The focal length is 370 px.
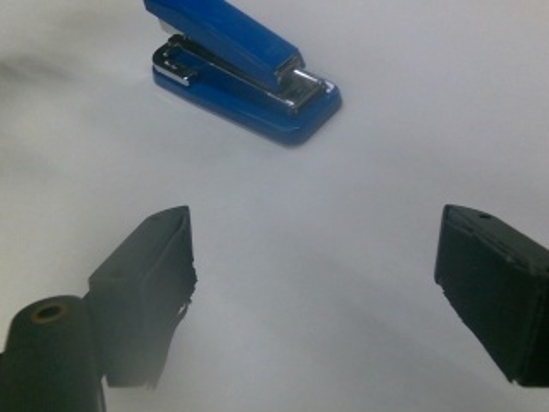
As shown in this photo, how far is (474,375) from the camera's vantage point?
0.13 meters

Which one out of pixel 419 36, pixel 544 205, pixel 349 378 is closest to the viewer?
pixel 349 378

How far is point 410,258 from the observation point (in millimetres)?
158

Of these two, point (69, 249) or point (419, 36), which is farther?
point (419, 36)

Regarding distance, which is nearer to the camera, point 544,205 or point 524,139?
point 544,205

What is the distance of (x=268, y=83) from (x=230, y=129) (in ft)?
0.12

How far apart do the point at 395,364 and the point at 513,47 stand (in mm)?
209

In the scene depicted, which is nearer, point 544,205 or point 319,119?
point 544,205

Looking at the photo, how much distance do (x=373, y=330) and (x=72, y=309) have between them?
0.11 metres

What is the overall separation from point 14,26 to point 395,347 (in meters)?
0.42

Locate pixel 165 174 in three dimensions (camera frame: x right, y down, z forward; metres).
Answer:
(-0.061, -0.018, 0.209)

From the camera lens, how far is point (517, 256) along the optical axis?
0.229 feet

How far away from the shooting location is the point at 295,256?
16.7 cm

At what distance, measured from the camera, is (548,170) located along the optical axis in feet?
0.56

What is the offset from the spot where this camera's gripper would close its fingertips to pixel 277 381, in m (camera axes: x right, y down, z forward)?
(-0.010, 0.059, 0.027)

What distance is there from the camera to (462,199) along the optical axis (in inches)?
6.71

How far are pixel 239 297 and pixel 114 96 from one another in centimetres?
18.0

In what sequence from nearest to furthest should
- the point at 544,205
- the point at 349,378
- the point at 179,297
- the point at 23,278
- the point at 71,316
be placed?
the point at 71,316
the point at 179,297
the point at 349,378
the point at 544,205
the point at 23,278

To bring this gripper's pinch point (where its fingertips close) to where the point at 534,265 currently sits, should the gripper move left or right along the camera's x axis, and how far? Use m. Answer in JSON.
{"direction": "right", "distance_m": 0.036}

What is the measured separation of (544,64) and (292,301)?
203 mm

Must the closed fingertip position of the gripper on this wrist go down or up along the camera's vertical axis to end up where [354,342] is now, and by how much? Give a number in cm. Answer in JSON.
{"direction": "down", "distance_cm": 4.6}

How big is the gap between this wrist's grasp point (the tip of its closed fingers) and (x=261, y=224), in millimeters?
70

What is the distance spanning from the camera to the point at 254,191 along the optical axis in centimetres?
19.2

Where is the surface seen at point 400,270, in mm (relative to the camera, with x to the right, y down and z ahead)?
(53, 27, 156)

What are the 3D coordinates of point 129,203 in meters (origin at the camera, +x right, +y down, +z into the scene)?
(-0.077, -0.001, 0.200)

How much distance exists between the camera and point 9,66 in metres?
0.31

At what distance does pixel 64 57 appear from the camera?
303mm
